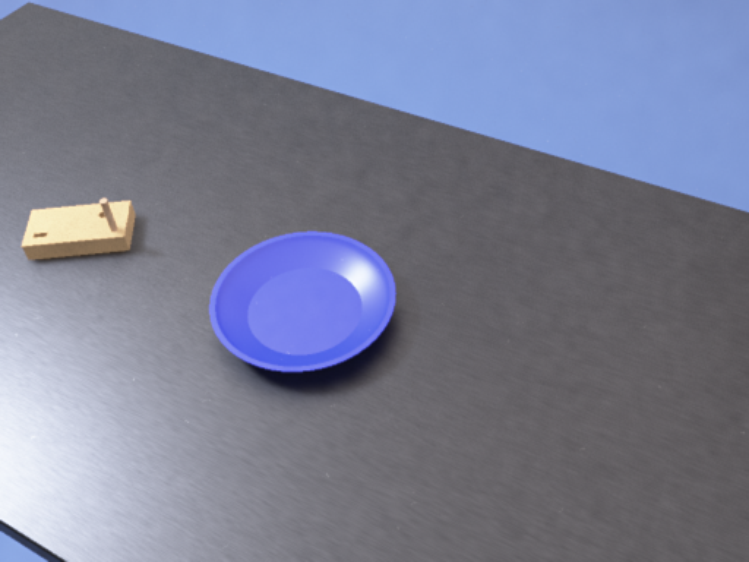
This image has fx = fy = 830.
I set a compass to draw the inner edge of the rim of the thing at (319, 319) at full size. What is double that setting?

15.0 cm

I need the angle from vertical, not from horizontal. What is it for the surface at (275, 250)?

53°

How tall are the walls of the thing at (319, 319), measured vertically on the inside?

1.7 cm

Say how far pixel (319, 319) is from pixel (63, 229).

27.2 cm

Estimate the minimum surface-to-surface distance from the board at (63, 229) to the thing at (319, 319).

11.4 cm

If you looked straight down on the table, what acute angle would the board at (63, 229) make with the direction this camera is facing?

88°

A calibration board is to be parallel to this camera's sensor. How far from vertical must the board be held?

47°

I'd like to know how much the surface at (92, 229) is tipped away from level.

0°

